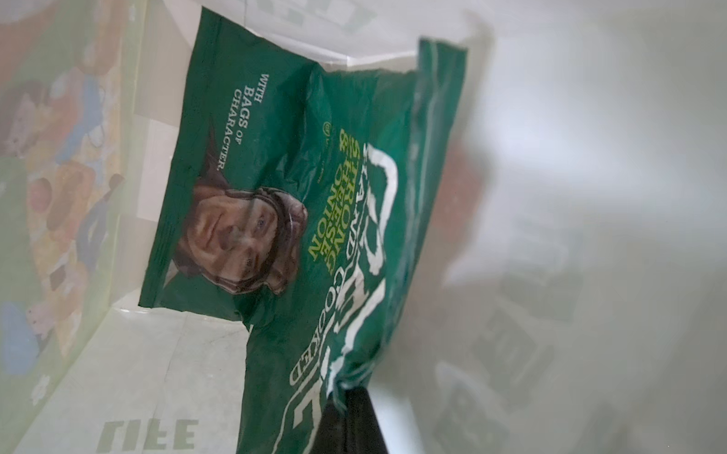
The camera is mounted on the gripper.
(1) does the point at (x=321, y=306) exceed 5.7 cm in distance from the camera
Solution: Yes.
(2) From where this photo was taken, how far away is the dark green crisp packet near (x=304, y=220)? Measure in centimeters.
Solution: 16.9 cm.
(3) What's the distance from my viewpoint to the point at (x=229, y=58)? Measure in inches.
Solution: 6.4 in.
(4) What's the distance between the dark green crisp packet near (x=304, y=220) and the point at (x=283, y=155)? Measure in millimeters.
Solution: 41 mm.
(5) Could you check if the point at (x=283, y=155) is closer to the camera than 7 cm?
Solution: No.
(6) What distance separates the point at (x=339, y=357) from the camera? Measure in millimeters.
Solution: 102 mm.
